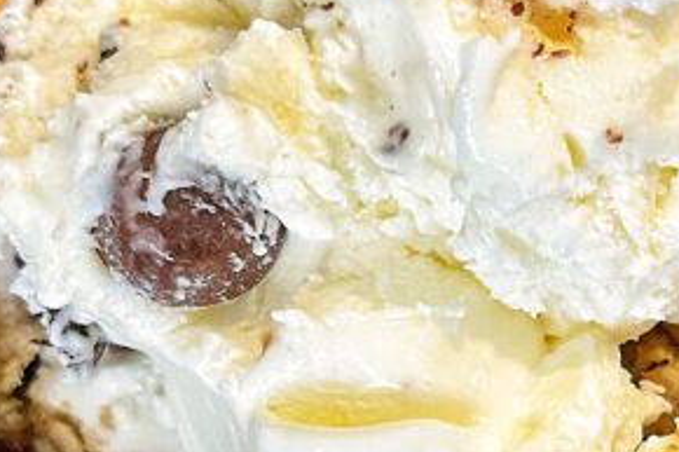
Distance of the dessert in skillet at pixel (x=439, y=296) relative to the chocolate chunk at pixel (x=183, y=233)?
0.028 metres

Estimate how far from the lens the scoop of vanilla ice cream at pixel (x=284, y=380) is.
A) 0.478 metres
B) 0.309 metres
B

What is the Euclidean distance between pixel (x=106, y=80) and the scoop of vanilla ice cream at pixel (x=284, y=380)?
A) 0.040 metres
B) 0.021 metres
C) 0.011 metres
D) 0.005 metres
A

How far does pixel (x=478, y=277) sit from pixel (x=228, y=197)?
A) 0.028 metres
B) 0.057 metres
A

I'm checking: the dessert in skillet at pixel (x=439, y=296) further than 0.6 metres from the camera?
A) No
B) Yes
A

